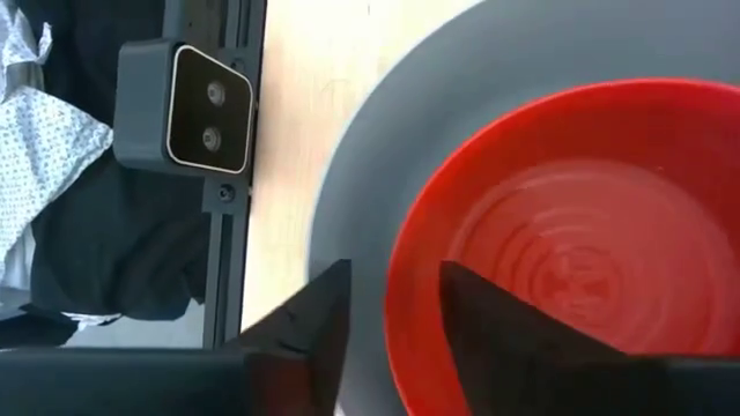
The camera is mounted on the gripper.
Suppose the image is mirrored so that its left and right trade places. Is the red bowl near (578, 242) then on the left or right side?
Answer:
left
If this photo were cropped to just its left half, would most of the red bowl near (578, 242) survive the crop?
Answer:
no
